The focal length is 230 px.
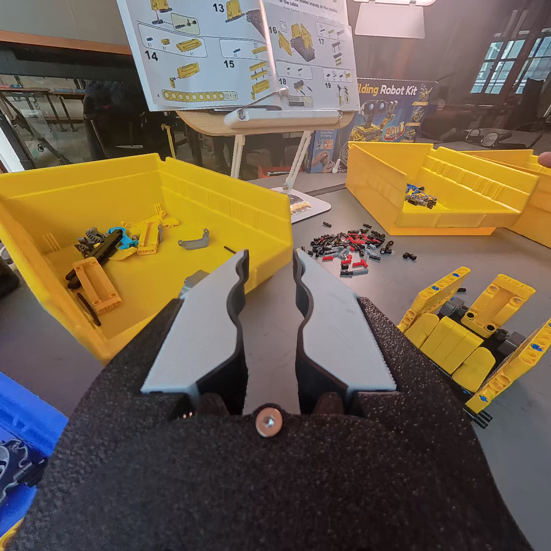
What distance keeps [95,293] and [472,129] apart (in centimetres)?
122.9

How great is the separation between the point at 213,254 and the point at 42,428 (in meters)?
0.26

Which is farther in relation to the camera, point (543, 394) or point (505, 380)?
point (543, 394)

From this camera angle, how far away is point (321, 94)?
37.5 cm

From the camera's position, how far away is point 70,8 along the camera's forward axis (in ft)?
7.48

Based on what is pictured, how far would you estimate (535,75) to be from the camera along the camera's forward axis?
3.30m

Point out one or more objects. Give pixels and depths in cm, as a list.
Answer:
- kit box (387, 113): 62.7 cm
- yellow bin (268, 208): 27.1 cm
- open instruction booklet (238, 53): 28.4 cm

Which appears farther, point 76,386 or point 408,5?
point 408,5

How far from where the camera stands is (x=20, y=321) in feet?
0.76

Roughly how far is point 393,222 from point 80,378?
441 millimetres

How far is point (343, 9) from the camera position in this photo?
38.2 centimetres

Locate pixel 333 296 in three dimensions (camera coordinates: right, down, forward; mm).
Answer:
(24, 9, 97)

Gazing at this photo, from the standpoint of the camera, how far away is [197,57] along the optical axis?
0.27 m

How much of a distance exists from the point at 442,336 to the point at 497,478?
93 millimetres

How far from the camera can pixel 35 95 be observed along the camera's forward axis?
3.40m

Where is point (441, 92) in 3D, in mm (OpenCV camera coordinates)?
(572, -630, 795)

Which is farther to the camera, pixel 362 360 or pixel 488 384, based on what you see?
pixel 488 384

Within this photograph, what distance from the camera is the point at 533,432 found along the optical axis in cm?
17.0
